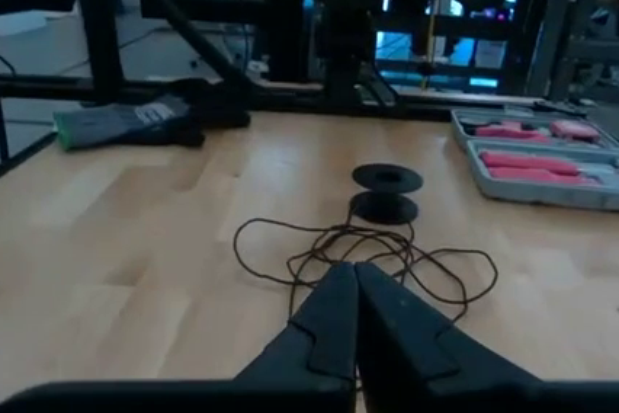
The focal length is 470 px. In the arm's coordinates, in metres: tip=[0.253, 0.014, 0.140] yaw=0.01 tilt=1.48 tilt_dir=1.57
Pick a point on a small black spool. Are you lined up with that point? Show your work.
Small black spool: at (381, 205)
Where the gripper would land if it went straight down: below the picture
Error right in the picture ~ 0.069 m
Error up in the picture ~ 0.329 m
Picture right, in the arm's axes = (cos(yaw), sin(yaw)) = (cos(0.01), sin(0.01)) = (1.000, 0.010)
Picture up, in the arm's axes = (-sin(yaw), cos(yaw)) = (-0.010, 1.000)
Move = error right * picture right + error up * picture up = 0.069 * (1.000, 0.010) + 0.329 * (-0.010, 1.000) = (0.066, 0.330) m
Goal = tip + move = (0.253, 0.014) + (0.066, 0.330) = (0.319, 0.344) m
Length of the move = sqrt(0.066**2 + 0.330**2) = 0.337 m
Lined up (within 0.02 m)? 0.337 >= 0.02, so no
